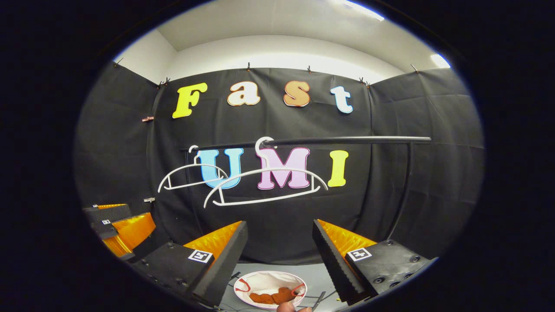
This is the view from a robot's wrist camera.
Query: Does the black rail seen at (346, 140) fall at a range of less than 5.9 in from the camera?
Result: No.
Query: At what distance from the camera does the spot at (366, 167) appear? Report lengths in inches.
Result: The camera is 40.0 in from the spot at (366, 167).
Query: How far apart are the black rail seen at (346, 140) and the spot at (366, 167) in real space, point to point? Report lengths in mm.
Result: Straight line: 960 mm.
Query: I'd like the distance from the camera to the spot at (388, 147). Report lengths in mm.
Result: About 866 mm.
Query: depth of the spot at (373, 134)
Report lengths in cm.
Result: Approximately 104.4 cm.
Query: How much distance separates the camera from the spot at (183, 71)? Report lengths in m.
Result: The spot at (183, 71) sits about 0.813 m away.
